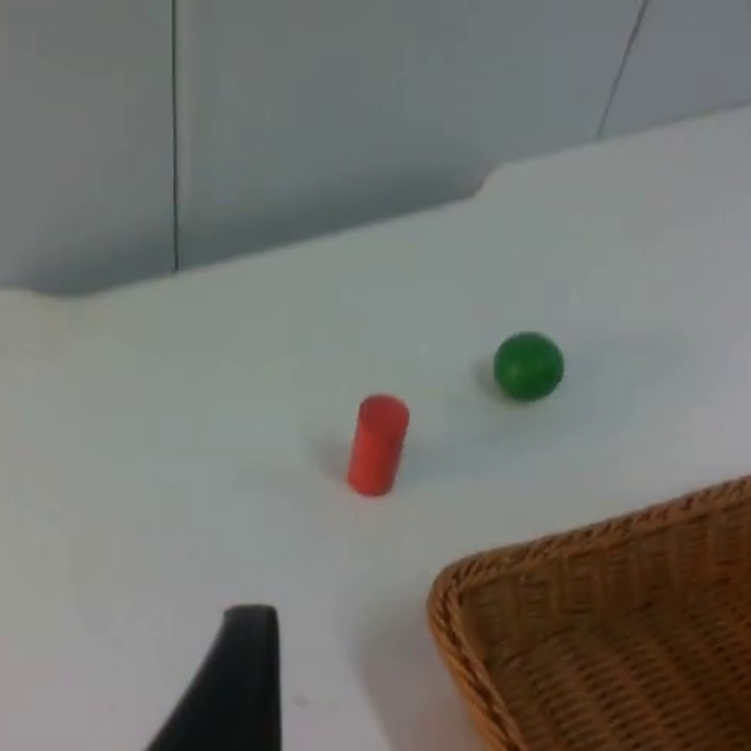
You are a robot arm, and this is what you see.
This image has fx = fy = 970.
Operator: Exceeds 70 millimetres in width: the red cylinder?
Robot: nope
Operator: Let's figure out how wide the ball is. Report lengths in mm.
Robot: 44 millimetres
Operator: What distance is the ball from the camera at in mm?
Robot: 641 millimetres
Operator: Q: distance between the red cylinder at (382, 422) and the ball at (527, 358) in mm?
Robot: 132 millimetres
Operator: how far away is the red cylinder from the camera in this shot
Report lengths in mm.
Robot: 568 millimetres
